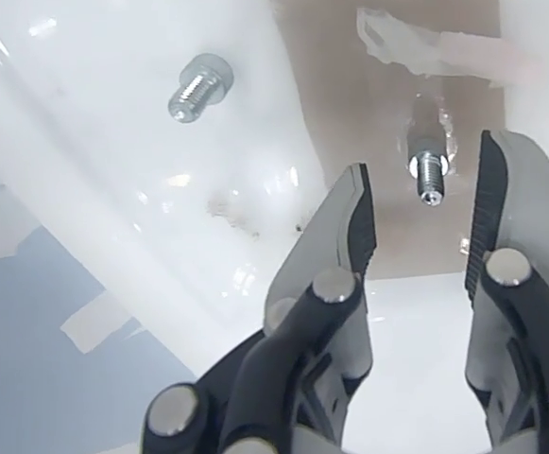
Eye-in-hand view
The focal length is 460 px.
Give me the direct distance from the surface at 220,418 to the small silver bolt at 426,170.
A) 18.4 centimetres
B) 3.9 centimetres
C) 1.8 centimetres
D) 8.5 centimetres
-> D
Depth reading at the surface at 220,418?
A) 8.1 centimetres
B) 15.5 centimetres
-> A
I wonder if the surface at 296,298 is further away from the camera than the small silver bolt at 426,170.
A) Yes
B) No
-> B
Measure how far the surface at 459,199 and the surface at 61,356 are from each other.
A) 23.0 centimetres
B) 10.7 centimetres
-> A
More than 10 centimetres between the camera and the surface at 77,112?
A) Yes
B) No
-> A
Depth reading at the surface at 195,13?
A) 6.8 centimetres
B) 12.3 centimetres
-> B
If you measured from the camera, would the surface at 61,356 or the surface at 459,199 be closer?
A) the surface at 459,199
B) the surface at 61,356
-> A
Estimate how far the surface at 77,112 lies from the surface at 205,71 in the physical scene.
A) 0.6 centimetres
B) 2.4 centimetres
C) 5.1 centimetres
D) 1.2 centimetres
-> C
